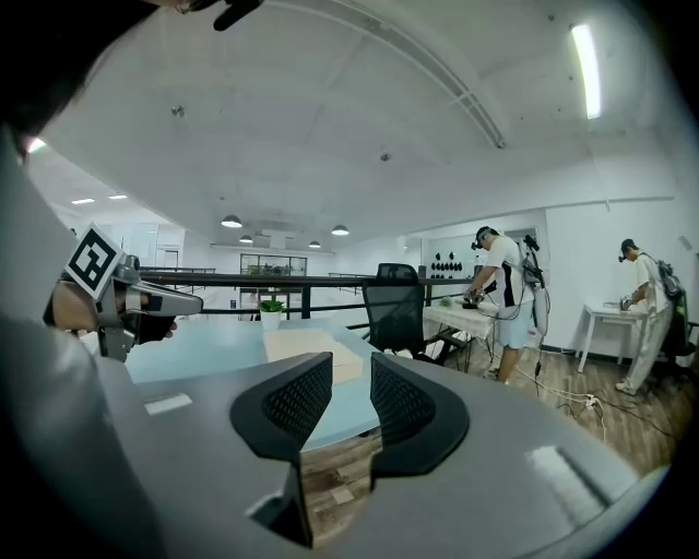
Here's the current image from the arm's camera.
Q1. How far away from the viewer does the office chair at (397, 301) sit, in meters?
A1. 1.20

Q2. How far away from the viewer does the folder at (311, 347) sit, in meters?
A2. 0.51

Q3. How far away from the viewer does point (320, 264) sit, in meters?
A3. 7.13

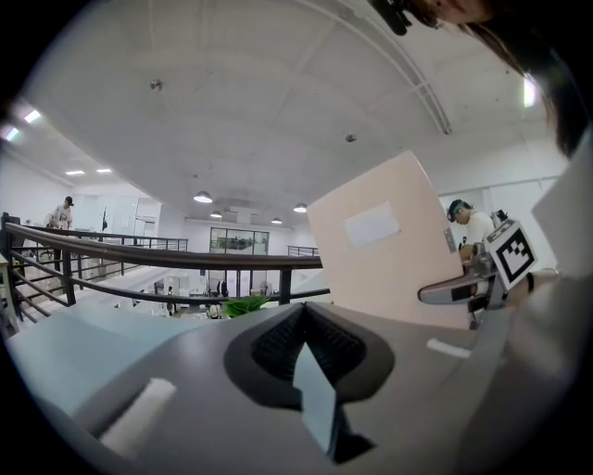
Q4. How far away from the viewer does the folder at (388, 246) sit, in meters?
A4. 0.22

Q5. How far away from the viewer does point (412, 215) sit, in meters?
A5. 0.19

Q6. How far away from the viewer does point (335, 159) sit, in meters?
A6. 3.50

